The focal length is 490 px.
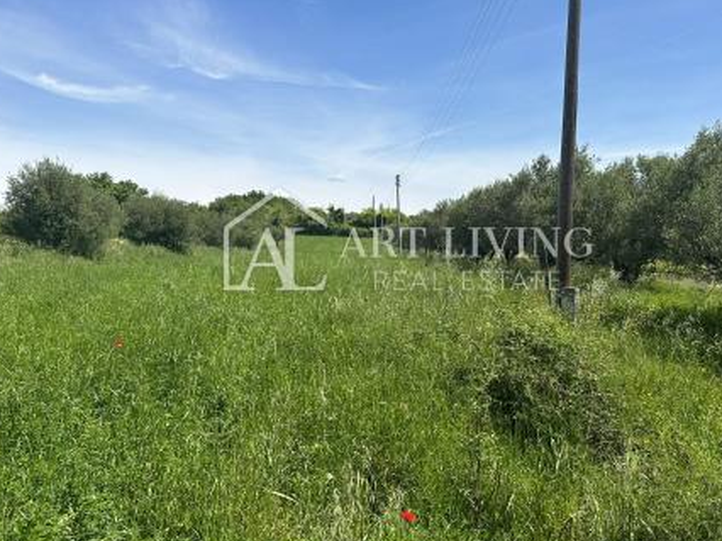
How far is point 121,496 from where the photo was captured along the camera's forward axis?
3189 mm

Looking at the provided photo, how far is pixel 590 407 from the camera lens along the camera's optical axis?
443 centimetres

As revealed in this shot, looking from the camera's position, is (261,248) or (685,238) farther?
(261,248)

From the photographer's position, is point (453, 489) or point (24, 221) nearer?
point (453, 489)

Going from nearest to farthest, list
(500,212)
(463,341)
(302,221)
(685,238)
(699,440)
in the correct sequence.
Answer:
(699,440), (463,341), (685,238), (500,212), (302,221)

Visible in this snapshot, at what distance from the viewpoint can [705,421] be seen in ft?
13.7

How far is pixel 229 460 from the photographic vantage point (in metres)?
3.64

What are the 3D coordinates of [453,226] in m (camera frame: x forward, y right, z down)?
(28.43, 5.53, -2.64)

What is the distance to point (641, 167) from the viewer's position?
1529 cm

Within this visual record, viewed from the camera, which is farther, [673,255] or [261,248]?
[261,248]

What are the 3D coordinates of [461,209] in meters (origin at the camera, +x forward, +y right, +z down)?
(27.29, 5.81, -3.50)

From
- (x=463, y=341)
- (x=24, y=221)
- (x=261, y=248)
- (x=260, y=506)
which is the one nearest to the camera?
(x=260, y=506)

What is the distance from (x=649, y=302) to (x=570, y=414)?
704cm

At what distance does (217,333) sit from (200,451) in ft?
9.99

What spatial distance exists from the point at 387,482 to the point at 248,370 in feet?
7.09

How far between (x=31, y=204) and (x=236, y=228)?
14619 millimetres

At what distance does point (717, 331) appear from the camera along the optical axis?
25.6 feet

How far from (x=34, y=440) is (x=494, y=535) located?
320 cm

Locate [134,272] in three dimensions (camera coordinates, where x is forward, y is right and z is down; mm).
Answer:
(13204, -5704, -2)

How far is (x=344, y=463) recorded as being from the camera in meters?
3.73

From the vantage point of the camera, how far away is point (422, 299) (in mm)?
9013

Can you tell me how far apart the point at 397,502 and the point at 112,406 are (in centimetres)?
256

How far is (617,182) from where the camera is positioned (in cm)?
1490
